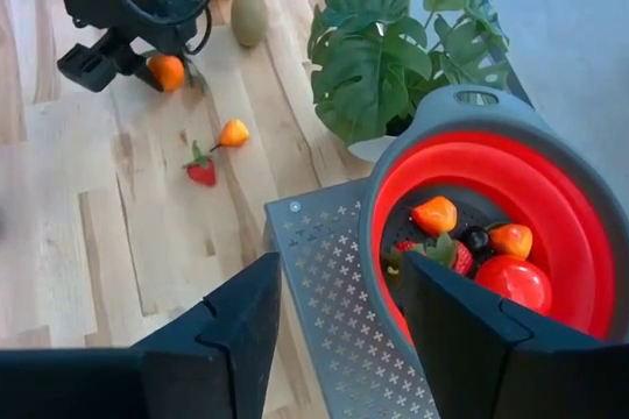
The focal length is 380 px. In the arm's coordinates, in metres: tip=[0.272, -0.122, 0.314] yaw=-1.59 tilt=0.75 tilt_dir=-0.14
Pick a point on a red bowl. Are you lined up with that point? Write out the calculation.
Red bowl: pixel (548, 199)
Going straight down, the gripper lands at: (297, 326)
Gap right in the picture: about 0.192 m
Gap up in the picture: about 0.094 m
Picture right, in the arm's axes = (cos(yaw), sin(yaw)) = (cos(-1.59), sin(-1.59)) = (-0.019, -1.000)
Picture up, in the arm's axes = (-sin(yaw), cos(yaw)) = (1.000, -0.019)
Move = gap right * picture right + gap up * picture up = 0.192 * (-0.019, -1.000) + 0.094 * (1.000, -0.019) = (0.090, -0.194) m
Goal = tip + move = (0.272, -0.122) + (0.090, -0.194) = (0.362, -0.316) m
Distance to move = sqrt(0.090^2 + (-0.194)^2) = 0.214 m
Lined up (within 0.02 m)? 0.214 >= 0.02, so no
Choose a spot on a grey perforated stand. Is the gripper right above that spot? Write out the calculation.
Grey perforated stand: pixel (320, 290)
Going straight down, the gripper lands at: (297, 326)
Gap right in the picture: about 0.017 m
Gap up in the picture: about 0.027 m
Picture right, in the arm's axes = (cos(yaw), sin(yaw)) = (cos(-1.59), sin(-1.59)) = (-0.019, -1.000)
Picture up, in the arm's axes = (-sin(yaw), cos(yaw)) = (1.000, -0.019)
Move = gap right * picture right + gap up * picture up = 0.017 * (-0.019, -1.000) + 0.027 * (1.000, -0.019) = (0.027, -0.018) m
Goal = tip + move = (0.272, -0.122) + (0.027, -0.018) = (0.299, -0.140) m
Distance to move = sqrt(0.027^2 + (-0.018)^2) = 0.032 m
Lined up (within 0.02 m)? 0.032 >= 0.02, so no
